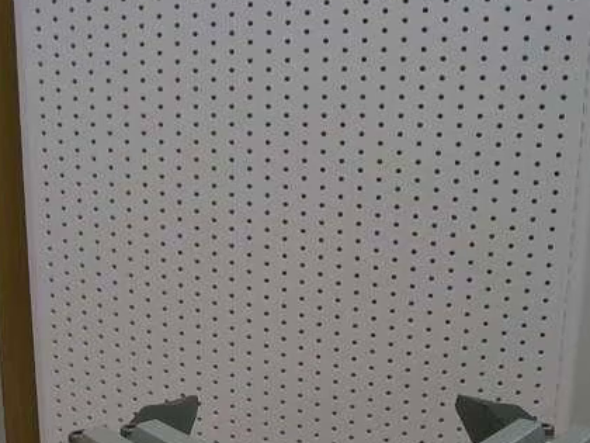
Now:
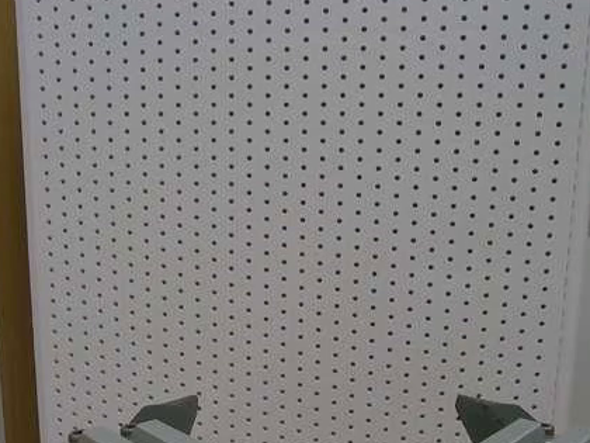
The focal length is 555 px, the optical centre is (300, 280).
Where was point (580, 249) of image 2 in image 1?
out of view
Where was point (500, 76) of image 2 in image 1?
out of view
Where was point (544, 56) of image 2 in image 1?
out of view
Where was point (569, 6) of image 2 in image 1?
out of view
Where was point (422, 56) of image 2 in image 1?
out of view
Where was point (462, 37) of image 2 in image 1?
out of view
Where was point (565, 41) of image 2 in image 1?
out of view
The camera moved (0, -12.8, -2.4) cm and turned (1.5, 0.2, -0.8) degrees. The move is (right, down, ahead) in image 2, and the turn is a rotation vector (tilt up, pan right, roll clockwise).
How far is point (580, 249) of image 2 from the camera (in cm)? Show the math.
Match in image 1: out of view, so can't triangulate
Depth ≈ 50.1 cm
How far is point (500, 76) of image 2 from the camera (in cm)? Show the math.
Match in image 1: out of view, so can't triangulate
Depth ≈ 47.4 cm
